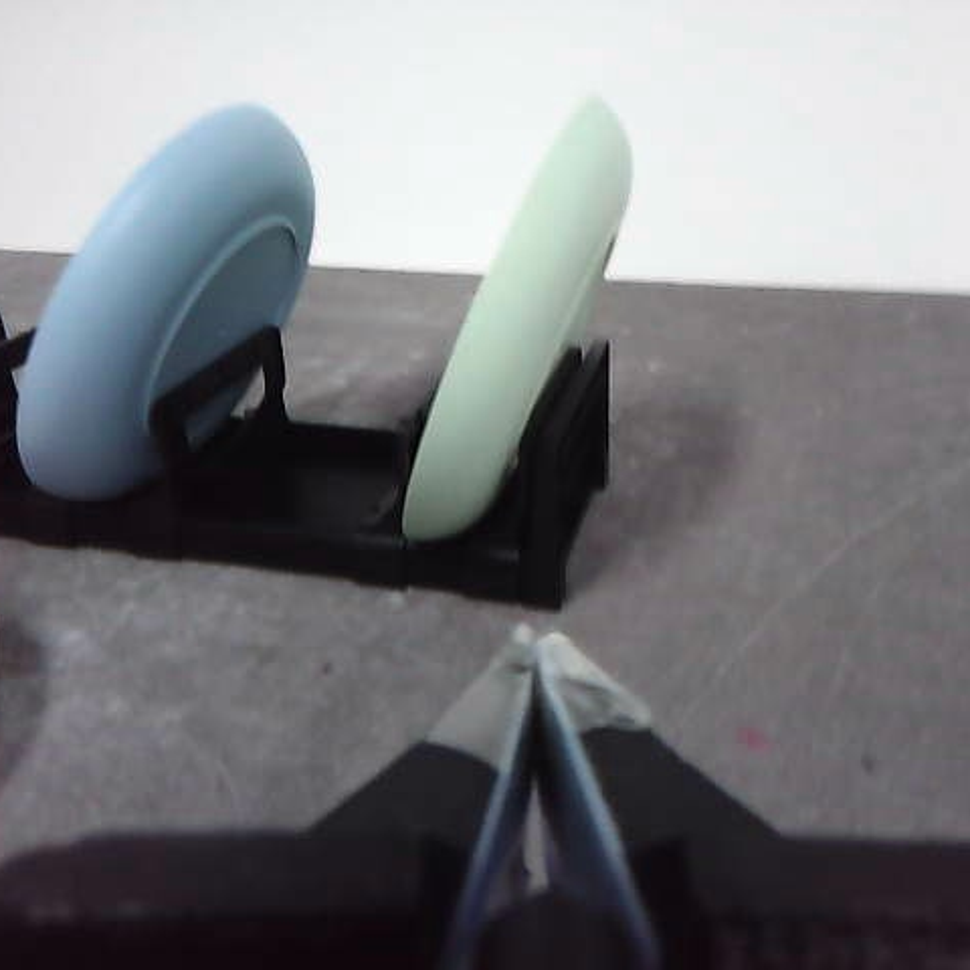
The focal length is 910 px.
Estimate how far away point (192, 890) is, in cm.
5.3
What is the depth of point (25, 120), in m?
0.864
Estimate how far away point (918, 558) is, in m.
0.404
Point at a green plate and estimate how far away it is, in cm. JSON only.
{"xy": [524, 304], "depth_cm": 29.7}
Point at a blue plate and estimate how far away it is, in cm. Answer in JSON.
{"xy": [158, 304], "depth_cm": 34.8}
